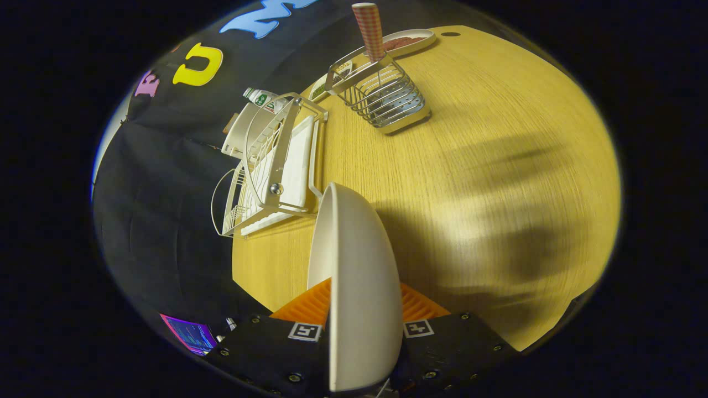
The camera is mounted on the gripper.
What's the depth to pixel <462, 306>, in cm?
I'd estimate 10.1 cm.

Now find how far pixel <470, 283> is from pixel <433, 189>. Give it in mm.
That's roughly 96 mm.

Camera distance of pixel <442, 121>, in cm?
The camera is 15.9 cm from pixel <442, 121>.

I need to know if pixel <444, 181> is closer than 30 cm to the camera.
Yes

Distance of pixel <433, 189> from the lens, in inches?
5.9 in or so.

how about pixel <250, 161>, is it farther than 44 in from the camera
No

